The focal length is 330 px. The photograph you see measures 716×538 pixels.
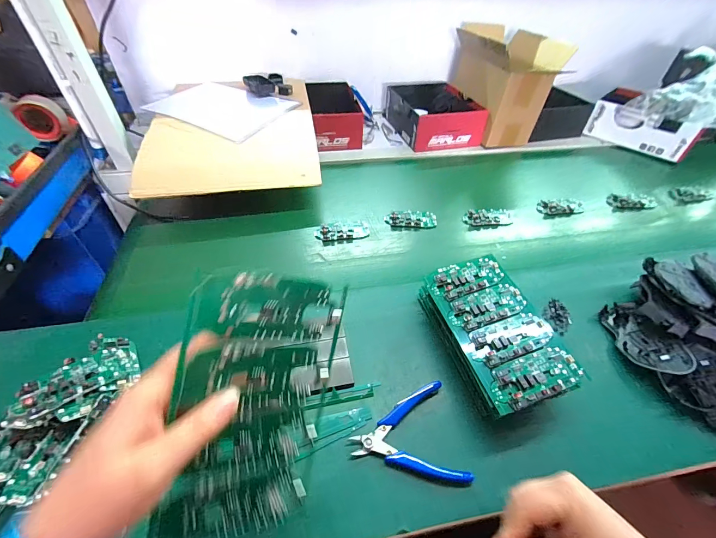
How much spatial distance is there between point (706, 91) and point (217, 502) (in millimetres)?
1200

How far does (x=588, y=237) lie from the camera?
2.075ft

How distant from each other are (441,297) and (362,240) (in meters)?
0.22

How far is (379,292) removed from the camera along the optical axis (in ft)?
1.66

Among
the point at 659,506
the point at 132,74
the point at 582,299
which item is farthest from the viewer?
the point at 659,506

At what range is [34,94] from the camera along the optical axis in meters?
0.68

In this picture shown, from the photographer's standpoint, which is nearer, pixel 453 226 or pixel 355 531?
pixel 355 531

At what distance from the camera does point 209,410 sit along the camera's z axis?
0.668 ft

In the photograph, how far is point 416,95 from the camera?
2.798ft

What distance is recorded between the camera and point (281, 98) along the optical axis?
2.672ft

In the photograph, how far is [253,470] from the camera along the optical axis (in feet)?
0.79

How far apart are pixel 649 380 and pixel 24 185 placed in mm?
961

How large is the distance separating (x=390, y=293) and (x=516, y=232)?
1.000 feet

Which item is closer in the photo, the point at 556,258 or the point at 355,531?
the point at 355,531

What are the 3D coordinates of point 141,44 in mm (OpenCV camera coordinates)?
(-534, -554, 811)

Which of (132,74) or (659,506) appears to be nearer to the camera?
(132,74)

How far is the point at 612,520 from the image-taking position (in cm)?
25.0

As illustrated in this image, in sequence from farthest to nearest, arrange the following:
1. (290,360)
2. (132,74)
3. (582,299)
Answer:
(132,74), (582,299), (290,360)

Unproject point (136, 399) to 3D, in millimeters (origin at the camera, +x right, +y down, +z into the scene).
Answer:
(-130, 77, 193)

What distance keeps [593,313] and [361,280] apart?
35.4 centimetres

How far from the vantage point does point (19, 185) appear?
0.53 meters

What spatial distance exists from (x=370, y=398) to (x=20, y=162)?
70.7cm

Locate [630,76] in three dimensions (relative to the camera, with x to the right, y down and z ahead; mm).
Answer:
(899, -635, 1082)
